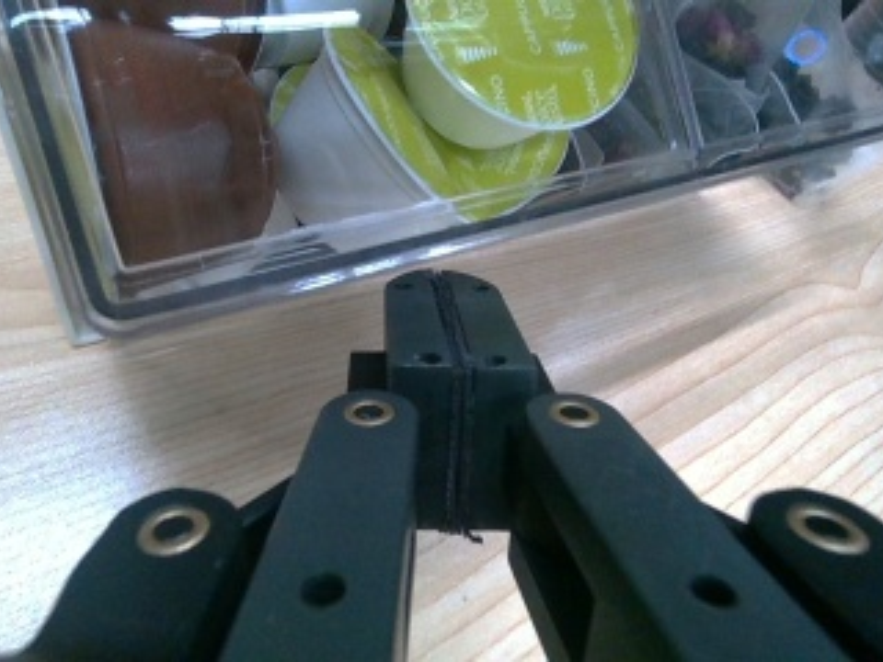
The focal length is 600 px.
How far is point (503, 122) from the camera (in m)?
0.118
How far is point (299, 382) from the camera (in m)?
0.169
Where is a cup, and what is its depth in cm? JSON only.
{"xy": [517, 67], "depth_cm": 11.9}
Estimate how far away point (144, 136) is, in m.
0.089
